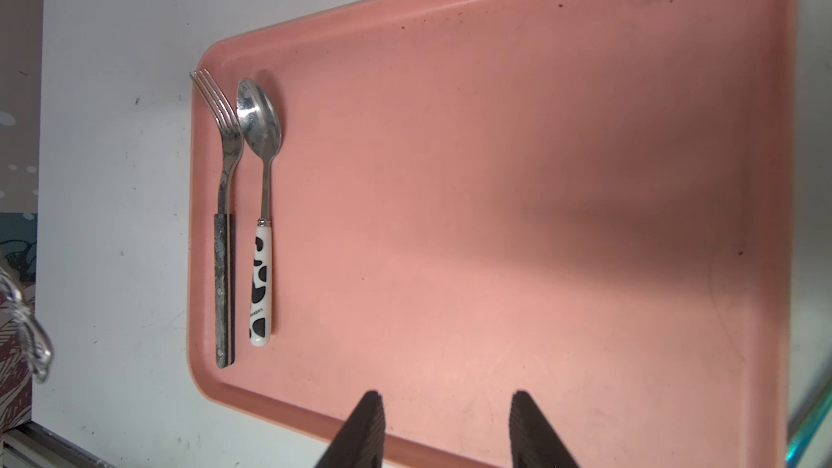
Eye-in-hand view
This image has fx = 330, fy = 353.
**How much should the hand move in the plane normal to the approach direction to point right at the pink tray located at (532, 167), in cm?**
4.7cm to the right, 3.3cm up

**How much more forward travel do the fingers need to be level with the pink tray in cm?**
11.3cm

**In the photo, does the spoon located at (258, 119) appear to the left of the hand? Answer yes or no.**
yes

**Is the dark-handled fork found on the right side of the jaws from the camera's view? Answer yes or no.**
no

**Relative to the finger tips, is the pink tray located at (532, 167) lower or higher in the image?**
higher

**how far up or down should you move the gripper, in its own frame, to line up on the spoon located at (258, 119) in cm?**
4.6cm up

